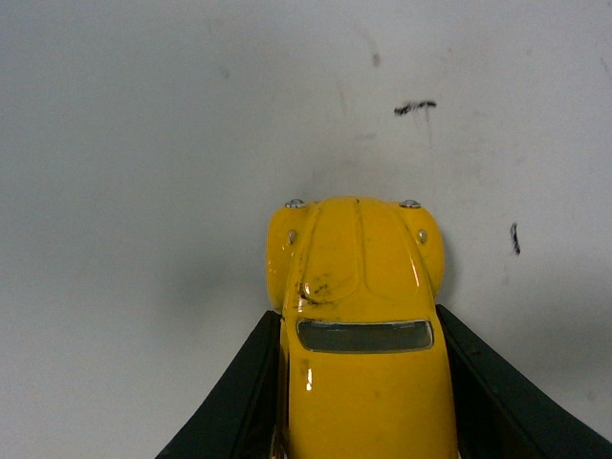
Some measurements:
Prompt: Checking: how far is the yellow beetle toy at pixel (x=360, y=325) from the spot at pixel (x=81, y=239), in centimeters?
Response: Somewhere around 9.1 centimeters.

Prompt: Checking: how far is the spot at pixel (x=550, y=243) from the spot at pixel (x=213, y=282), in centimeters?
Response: Somewhere around 10.6 centimeters.

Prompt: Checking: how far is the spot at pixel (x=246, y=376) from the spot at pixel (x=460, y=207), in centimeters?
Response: Somewhere around 8.6 centimeters.

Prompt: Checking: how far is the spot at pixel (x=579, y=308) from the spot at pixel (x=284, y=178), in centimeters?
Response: Somewhere around 10.1 centimeters.

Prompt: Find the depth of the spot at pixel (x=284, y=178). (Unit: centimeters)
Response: Depth: 12.3 centimeters.

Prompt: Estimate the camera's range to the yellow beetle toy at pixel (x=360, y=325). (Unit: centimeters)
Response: I'd estimate 8.3 centimeters.

